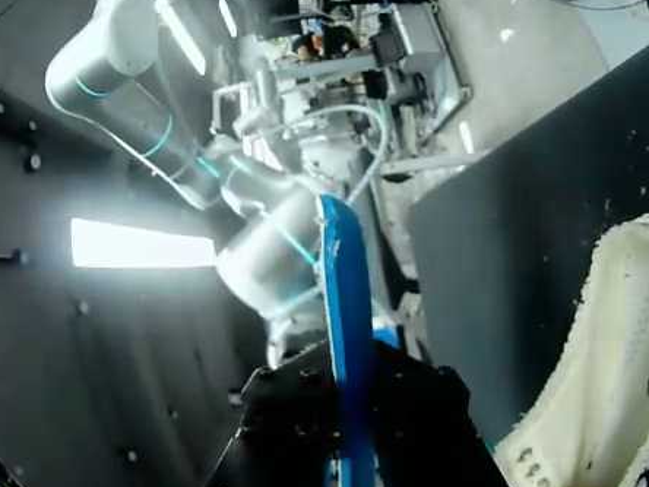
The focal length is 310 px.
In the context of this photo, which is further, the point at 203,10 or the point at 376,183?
the point at 203,10

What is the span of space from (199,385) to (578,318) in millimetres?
4365

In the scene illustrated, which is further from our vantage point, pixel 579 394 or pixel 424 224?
pixel 424 224

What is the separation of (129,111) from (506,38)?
4.673 ft

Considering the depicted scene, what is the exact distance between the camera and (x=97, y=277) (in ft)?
7.462

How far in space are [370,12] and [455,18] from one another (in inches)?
33.71

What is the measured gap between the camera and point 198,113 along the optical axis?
429.4 centimetres

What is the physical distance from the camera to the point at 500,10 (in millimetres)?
914

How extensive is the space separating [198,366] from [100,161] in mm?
2801

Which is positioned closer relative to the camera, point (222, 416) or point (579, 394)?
point (579, 394)

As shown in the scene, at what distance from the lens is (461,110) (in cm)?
161.3

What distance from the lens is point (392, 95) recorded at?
79.04 inches

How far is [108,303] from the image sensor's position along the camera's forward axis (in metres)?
2.381

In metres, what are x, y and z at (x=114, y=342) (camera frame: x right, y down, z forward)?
(-2.026, 0.956, 2.349)

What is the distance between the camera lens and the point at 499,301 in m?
0.295

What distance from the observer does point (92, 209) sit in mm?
2230

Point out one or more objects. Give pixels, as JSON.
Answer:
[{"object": "insole", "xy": [342, 341]}, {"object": "shoe", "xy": [623, 372]}]

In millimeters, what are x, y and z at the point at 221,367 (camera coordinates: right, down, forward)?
(-1594, 1885, 4264)
